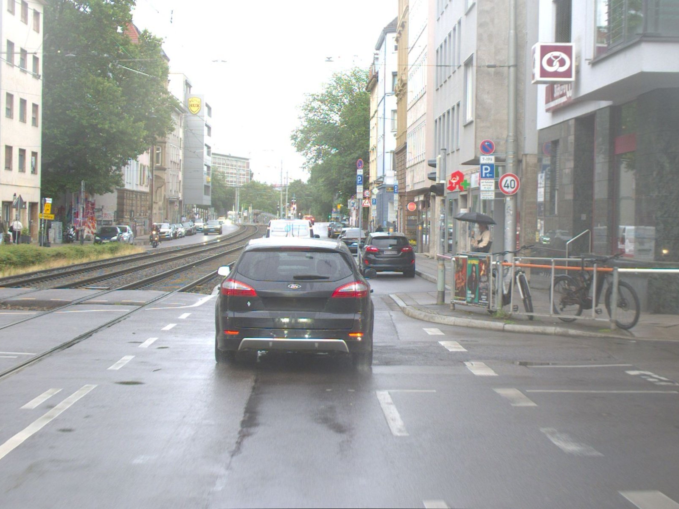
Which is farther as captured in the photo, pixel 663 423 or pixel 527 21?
pixel 527 21

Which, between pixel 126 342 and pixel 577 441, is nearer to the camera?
pixel 577 441

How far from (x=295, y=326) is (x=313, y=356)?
0.90 meters

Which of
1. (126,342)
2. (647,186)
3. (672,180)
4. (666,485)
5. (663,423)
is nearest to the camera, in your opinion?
(666,485)

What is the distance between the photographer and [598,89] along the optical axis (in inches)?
1044

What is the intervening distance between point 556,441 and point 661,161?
1488 centimetres

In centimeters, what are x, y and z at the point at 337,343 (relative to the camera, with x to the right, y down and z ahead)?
(-2, 94, 1550)

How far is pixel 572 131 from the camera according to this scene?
33812 mm

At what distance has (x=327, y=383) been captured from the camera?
15640 millimetres

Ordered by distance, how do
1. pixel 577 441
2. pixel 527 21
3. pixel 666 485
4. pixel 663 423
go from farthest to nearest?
pixel 527 21
pixel 663 423
pixel 577 441
pixel 666 485

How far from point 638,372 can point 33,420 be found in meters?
7.42

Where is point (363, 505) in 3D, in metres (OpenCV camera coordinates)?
(0.14, 1.46, 8.50)

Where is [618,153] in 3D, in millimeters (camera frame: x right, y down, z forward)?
(5516, -1987, 28807)

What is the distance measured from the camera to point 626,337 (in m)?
21.5

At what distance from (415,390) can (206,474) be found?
5.26 m

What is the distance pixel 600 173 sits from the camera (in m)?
32.0

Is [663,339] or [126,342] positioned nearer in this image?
[126,342]

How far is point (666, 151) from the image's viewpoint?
2460 cm

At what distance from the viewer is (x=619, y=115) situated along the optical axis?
93.1ft

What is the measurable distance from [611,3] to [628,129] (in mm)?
3214

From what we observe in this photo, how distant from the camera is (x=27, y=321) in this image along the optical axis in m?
23.3

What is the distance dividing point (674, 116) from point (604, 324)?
403 cm

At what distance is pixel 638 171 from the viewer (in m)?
28.4
